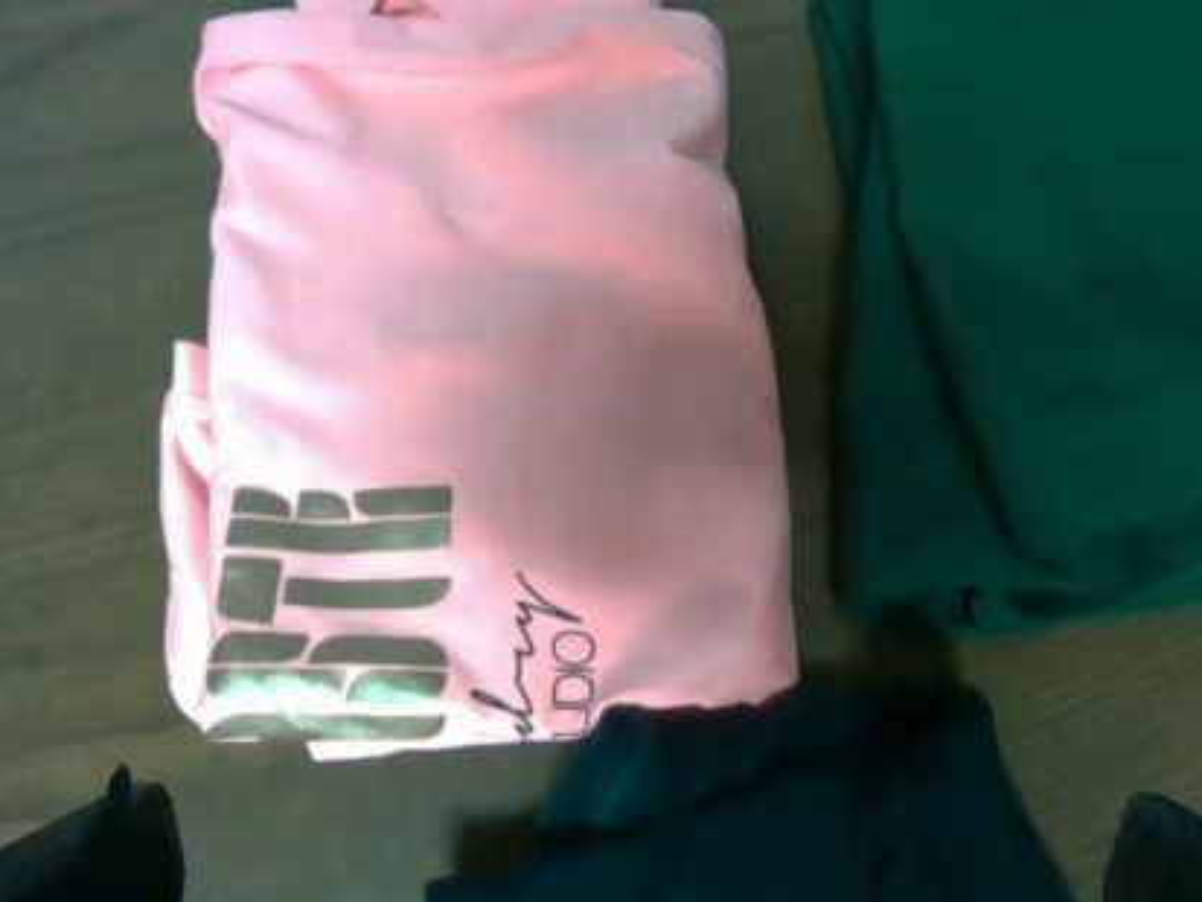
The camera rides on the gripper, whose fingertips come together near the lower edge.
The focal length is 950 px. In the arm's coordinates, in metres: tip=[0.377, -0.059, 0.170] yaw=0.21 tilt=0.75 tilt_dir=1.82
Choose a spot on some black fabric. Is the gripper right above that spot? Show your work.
Black fabric: pixel (787, 885)
Where the gripper would land: (660, 846)
Offset right in the image: about 0.033 m
Offset up in the image: about -0.010 m
Image right, in the arm's axes = (cos(yaw), sin(yaw)) = (cos(0.21), sin(0.21)) = (0.978, 0.208)
Image up, in the arm's axes = (-sin(yaw), cos(yaw)) = (-0.208, 0.978)
Move = offset right * image right + offset up * image up = 0.033 * (0.978, 0.208) + (-0.010) * (-0.208, 0.978) = (0.034, -0.003) m
Target = tip + move = (0.377, -0.059) + (0.034, -0.003) = (0.411, -0.062) m
Distance to move = sqrt(0.034^2 + (-0.003)^2) = 0.034 m
Lined up (within 0.02 m)? 0.034 >= 0.02, so no
